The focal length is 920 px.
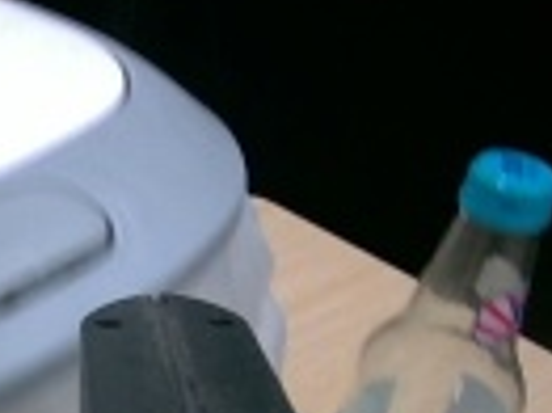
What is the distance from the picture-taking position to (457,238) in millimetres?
319

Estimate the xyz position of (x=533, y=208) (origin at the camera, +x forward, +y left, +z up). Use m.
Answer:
(0.304, -0.076, -0.002)

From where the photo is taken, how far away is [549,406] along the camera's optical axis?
0.568 meters

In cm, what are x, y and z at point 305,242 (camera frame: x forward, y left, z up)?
(68.6, -1.9, -2.7)

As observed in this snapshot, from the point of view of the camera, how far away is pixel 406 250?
1.123 m

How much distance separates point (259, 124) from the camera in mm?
1214

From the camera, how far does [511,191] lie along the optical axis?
30.4 cm

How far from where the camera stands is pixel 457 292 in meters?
0.323

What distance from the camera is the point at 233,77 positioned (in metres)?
1.224

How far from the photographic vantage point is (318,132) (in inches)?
45.65

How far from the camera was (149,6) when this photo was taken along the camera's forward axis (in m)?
1.281
